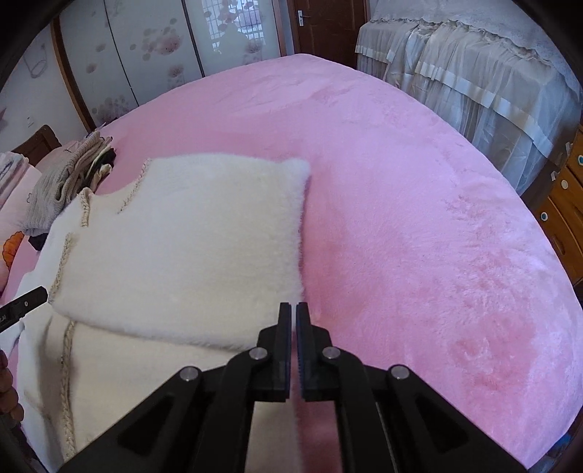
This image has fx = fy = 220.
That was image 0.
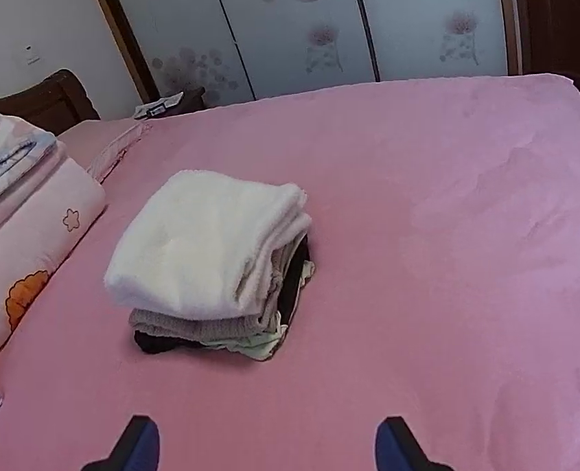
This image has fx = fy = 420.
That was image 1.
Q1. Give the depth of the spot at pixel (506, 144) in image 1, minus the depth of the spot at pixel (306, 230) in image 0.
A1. 72.9 centimetres

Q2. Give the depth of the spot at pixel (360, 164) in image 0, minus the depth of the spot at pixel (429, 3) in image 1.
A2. -152.7 centimetres

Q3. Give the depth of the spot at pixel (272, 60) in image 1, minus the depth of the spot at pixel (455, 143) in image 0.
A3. 191.6 centimetres

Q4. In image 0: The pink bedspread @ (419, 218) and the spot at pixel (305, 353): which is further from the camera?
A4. The pink bedspread @ (419, 218)

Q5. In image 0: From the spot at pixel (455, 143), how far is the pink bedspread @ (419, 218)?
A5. 21.6 centimetres

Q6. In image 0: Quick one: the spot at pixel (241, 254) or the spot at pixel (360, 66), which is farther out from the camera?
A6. The spot at pixel (360, 66)

